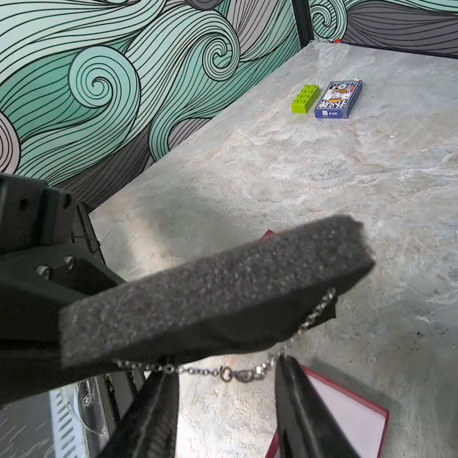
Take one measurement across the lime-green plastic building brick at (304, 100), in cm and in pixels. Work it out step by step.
Physical size ≈ 7.4 cm
Opposite edges: (296, 112), (316, 85)
Size in the image = √((316 − 296)² + (112 − 85)²) = 34 px
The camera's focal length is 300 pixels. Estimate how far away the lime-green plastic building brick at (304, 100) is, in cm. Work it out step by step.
Distance = focal length × physical size ÷ size in the image = 300 × 7.4 ÷ 34 = 65.3 cm
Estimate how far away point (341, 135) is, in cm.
53.2
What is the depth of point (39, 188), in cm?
13.8
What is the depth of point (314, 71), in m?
0.699
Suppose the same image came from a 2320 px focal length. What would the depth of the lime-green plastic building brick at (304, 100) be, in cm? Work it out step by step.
Distance = focal length × physical size ÷ size in the image = 2320 × 7.4 ÷ 34 = 504.9 cm
